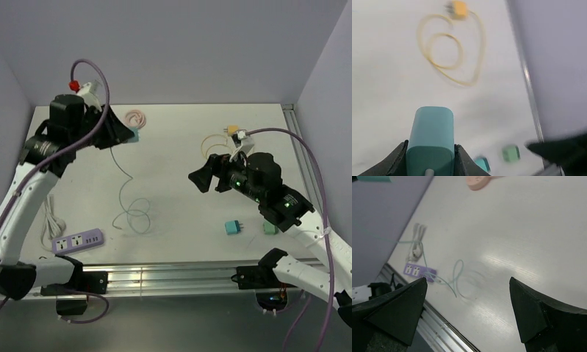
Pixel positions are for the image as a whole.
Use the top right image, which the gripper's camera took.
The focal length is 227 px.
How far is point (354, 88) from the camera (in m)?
0.45
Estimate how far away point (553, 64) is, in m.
0.76
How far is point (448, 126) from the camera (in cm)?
14.3
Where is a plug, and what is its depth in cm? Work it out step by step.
Position in the image: (430, 151)
Endpoints: (406, 151), (454, 151)
Apparent span = 454 - 406 = 48 px
Actual span: about 2.7 cm
Distance = focal length * actual span / apparent span = 227 * 2.7 / 48 = 12.8 cm
